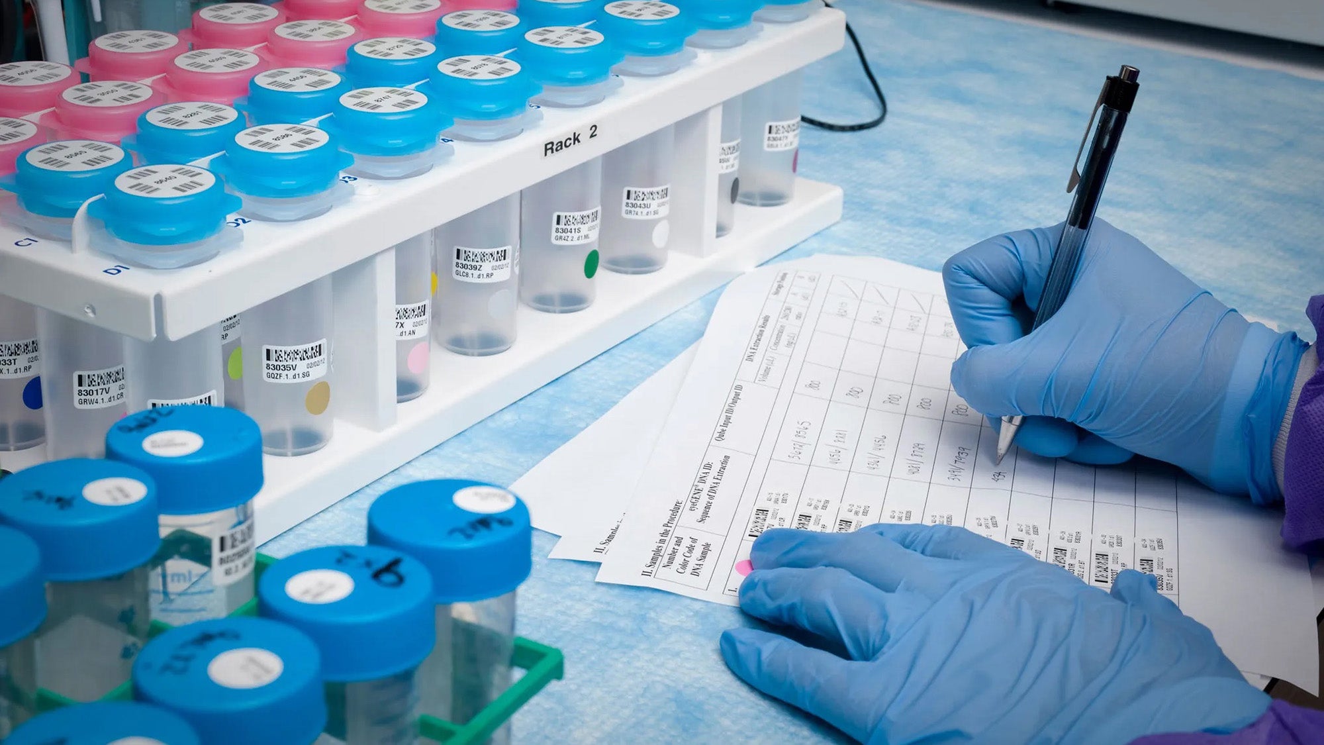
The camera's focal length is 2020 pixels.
Query: From the camera, how far is the pink screw cap tube seen at (x=100, y=110)? Answer in cm.
Result: 59.0 cm.
Query: From this vantage point, how far off is the blue screw cap tube seen at (x=164, y=216)? Answer in cm.
Result: 52.6 cm.
Query: Is the camera more than 100 cm away from the blue nitrile glove seen at (x=1120, y=361)? (Y/N)
Result: N.
Query: distance camera the clear plastic sample tube seen at (x=461, y=583)
Answer in cm.
Result: 42.3 cm.
Query: Find the distance between the black ballpoint pen and the camera. Answer in cm.
Result: 59.8 cm.
Query: Find the distance between point (x=549, y=437) and the camera. Answer in cm.
Result: 64.4 cm.
Query: How far into the scene is point (x=306, y=316), counting from the camera? Answer in cm.
Result: 58.8 cm.
Query: What's the distance to point (x=437, y=503) from the camera position? Answer in cm.
Result: 43.4 cm.
